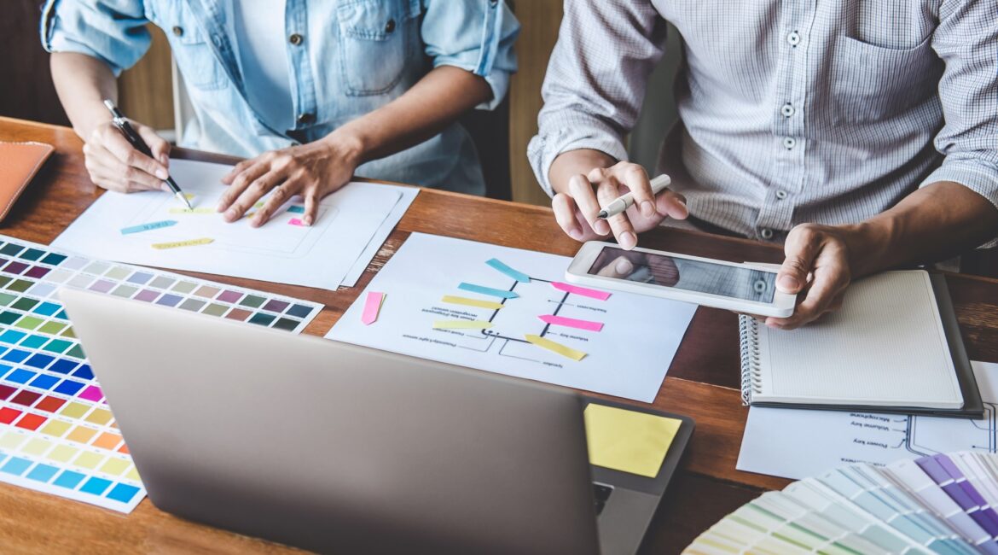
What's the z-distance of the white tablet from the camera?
Roughly 1164 millimetres from the viewpoint.
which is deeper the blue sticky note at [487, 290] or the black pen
The black pen is the farther one.
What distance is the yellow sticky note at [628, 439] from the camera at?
Roughly 1043 millimetres from the viewpoint.
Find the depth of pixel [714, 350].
Somewhere near 1160 millimetres.
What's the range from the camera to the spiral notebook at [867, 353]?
Somewhere near 1129 millimetres.
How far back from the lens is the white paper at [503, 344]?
I'd estimate 1164 millimetres.
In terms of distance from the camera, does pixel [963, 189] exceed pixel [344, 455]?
yes
